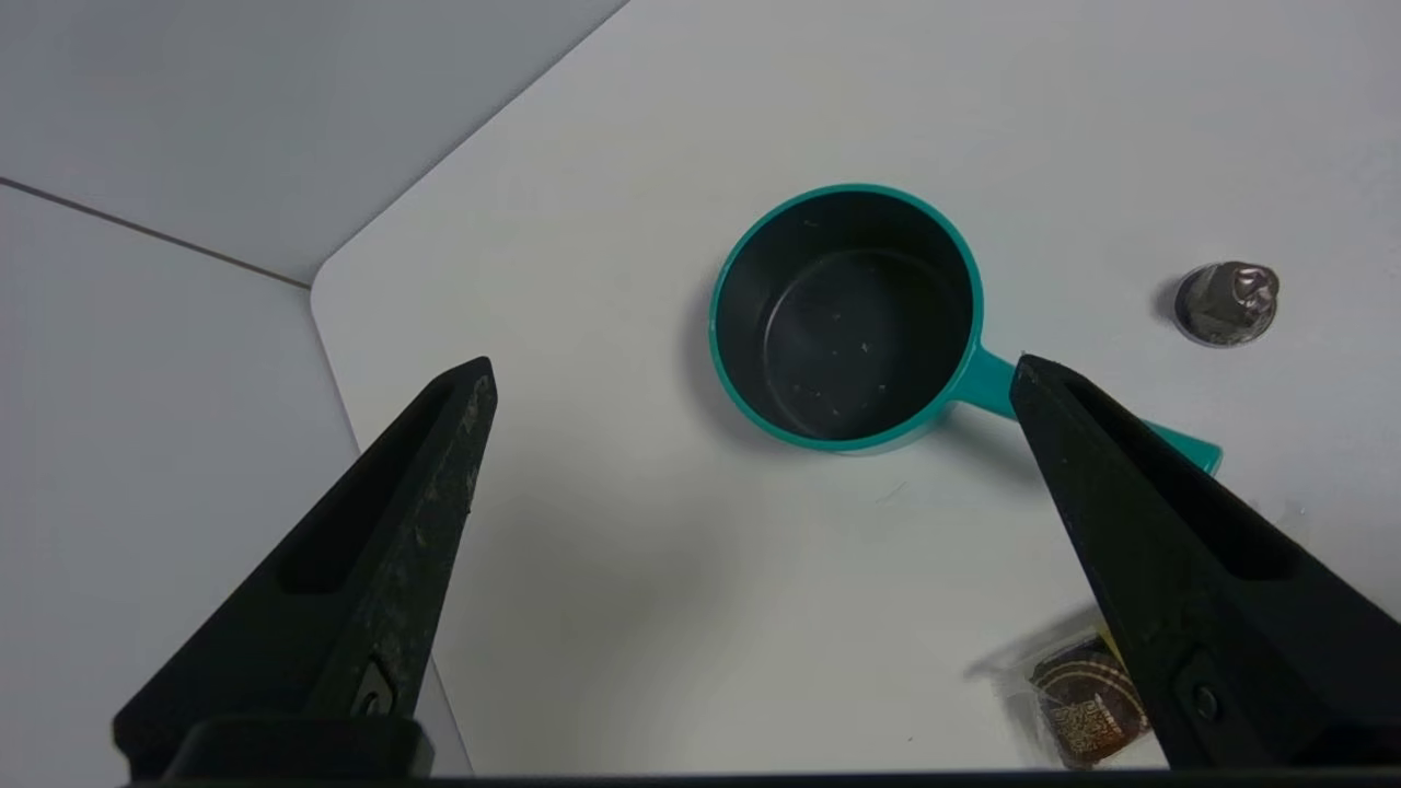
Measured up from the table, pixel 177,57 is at 0.15 metres.
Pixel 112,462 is 0.15 metres above the table.
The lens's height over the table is 0.34 metres.
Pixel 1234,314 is 0.02 metres above the table.
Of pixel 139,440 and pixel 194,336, pixel 139,440 is higher.
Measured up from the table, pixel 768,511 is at 0.00 metres.
